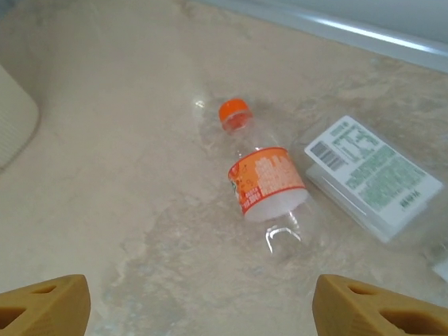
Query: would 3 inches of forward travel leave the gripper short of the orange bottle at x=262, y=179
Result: yes
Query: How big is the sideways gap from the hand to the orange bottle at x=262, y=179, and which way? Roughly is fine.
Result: right 5 centimetres
